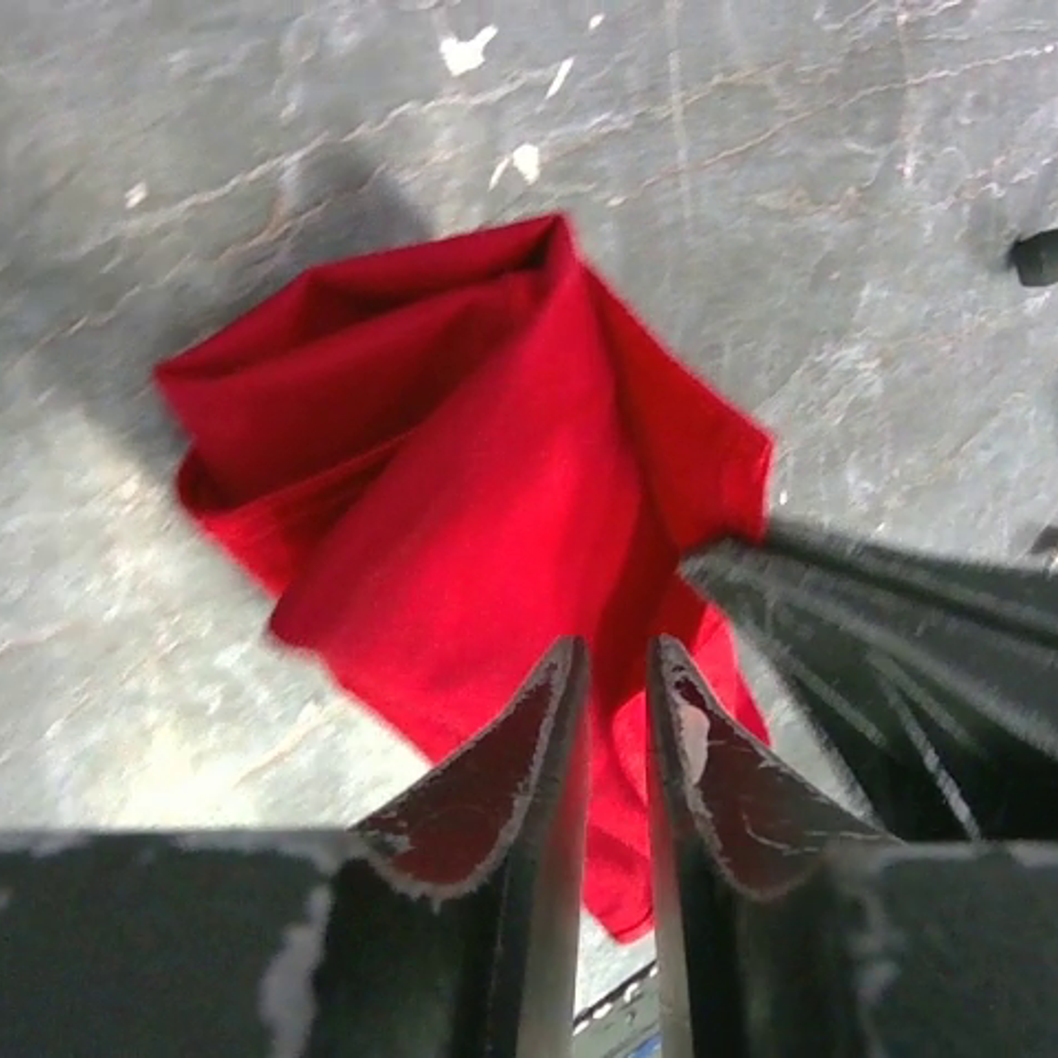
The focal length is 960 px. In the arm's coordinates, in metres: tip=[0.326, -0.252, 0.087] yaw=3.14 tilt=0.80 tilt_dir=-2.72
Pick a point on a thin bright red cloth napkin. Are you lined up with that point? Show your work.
Thin bright red cloth napkin: pixel (463, 468)
Going straight down, the gripper lands at: (481, 559)
Error right in the picture ≈ -0.001 m
Error up in the picture ≈ 0.019 m
Picture right, in the arm's axes = (cos(yaw), sin(yaw)) = (cos(3.14), sin(3.14)) = (-1.000, 0.002)
Picture up, in the arm's axes = (-sin(yaw), cos(yaw)) = (-0.002, -1.000)
Move = error right * picture right + error up * picture up = -0.001 * (-1.000, 0.002) + 0.019 * (-0.002, -1.000) = (0.001, -0.019) m
New position = tip + move = (0.326, -0.252) + (0.001, -0.019) = (0.327, -0.271) m
Distance to move = sqrt(0.001^2 + (-0.019)^2) = 0.019 m
Lined up (within 0.02 m)? 0.019 < 0.02, so yes
